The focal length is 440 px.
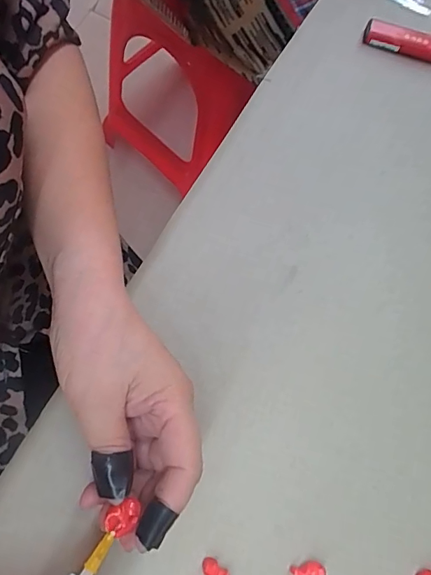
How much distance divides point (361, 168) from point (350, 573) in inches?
9.94

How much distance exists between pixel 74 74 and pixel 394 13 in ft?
0.826

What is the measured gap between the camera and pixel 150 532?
191 mm

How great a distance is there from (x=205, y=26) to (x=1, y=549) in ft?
2.011

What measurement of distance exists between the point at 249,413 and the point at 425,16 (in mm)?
340

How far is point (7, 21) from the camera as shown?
23.0 cm

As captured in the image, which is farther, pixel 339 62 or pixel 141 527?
pixel 339 62

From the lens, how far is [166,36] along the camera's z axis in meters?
0.740

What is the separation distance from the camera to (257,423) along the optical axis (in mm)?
270

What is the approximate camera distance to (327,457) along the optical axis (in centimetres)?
27.3

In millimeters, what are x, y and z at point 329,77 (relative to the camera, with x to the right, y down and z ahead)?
(79, -151, 328)

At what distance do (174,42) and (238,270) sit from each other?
1.980ft

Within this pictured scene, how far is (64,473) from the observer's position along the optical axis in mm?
245

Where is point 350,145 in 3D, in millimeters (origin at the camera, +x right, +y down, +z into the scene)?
(93, -100, 322)

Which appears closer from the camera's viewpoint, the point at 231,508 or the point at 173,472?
the point at 173,472

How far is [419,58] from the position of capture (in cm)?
35.0

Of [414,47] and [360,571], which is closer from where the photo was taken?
[360,571]

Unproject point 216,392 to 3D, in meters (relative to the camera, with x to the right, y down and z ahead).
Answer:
(-0.001, 0.065, 0.270)

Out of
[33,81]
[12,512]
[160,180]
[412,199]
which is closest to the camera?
[12,512]

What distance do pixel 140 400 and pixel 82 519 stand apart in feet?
0.298

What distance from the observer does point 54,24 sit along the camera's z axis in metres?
0.264

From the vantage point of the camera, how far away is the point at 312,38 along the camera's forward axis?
0.331 metres

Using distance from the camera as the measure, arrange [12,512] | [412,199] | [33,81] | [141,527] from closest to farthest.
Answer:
[141,527], [12,512], [33,81], [412,199]
